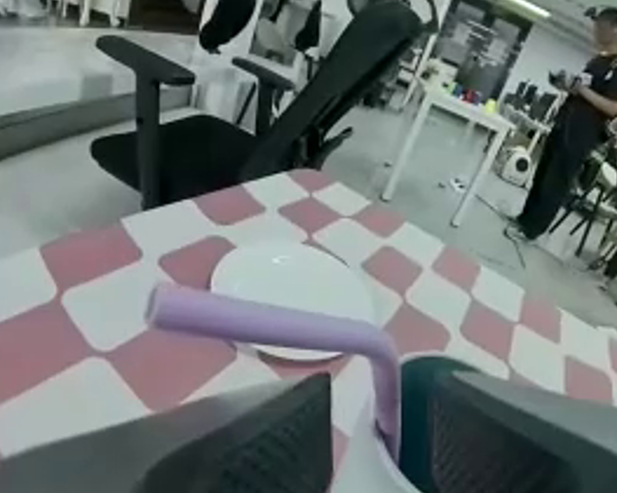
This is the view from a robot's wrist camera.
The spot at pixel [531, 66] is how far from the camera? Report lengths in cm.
383.1 cm.

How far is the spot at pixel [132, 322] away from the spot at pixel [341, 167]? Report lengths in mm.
2183 mm.

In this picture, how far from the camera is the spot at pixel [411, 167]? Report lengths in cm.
280.4 cm.

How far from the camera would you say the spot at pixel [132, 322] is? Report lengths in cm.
27.8 cm.

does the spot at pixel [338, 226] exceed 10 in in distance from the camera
Yep.

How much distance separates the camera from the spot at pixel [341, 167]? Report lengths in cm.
234.8 cm.

